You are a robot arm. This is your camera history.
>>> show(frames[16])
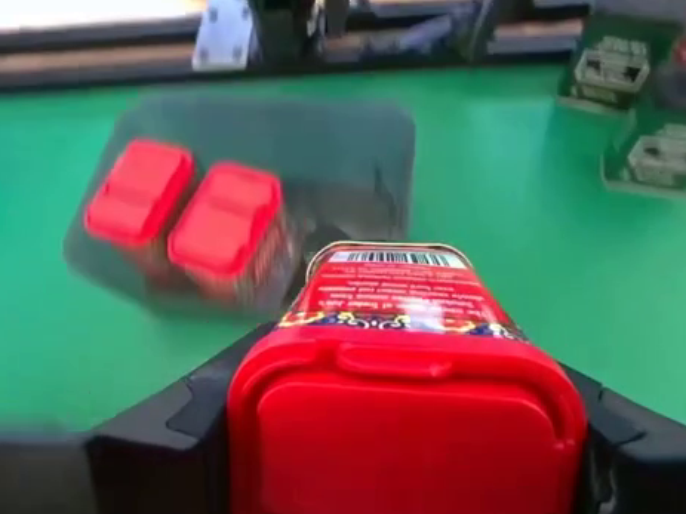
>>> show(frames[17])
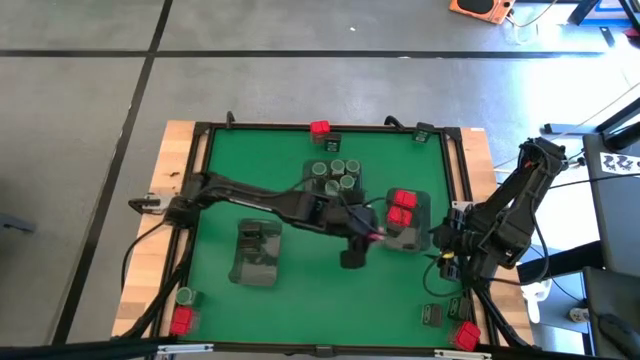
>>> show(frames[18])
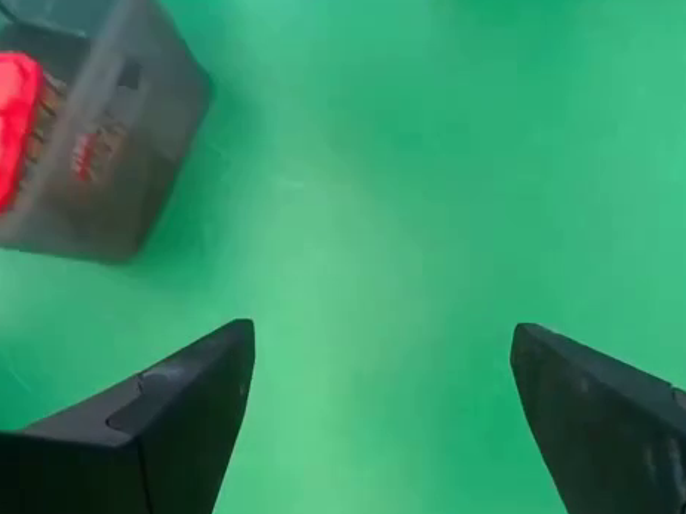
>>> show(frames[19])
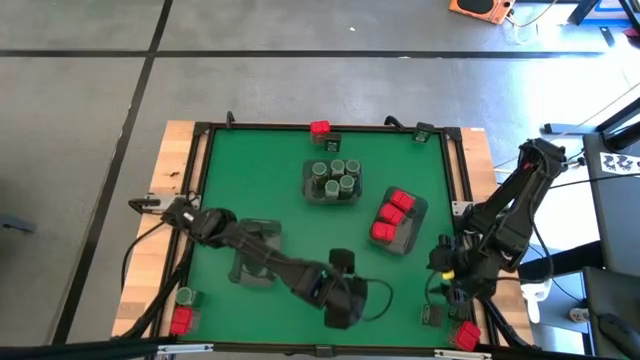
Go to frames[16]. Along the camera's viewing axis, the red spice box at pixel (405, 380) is 2.4 inches out.
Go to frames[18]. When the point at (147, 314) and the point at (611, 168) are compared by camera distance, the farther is the point at (147, 314).
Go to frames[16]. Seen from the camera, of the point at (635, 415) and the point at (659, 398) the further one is the point at (659, 398).
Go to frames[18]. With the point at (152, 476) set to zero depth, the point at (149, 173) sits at 6.8 inches.
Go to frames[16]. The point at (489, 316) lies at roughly 3.0 inches from the camera.
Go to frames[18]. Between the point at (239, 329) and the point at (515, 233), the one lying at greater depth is the point at (515, 233).
